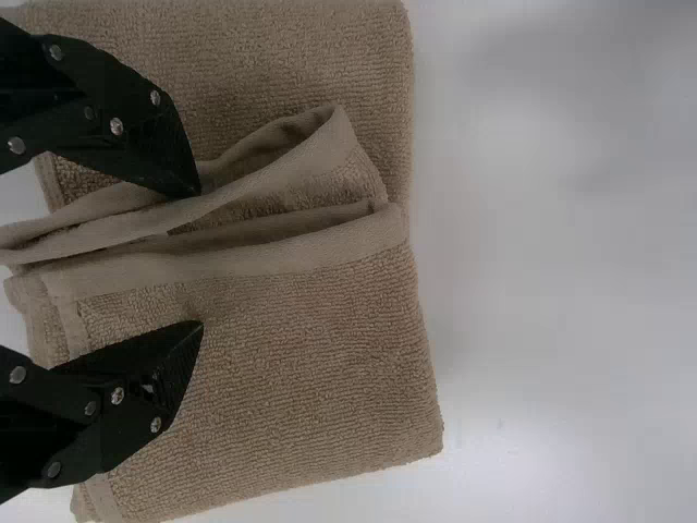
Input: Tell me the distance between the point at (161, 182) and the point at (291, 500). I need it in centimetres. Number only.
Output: 20.7
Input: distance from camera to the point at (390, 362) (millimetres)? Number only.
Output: 207
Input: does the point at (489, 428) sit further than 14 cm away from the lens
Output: yes
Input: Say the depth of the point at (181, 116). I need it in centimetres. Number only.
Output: 18.4
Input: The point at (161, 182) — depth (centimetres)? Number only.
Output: 15.8
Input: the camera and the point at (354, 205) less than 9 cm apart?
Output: no
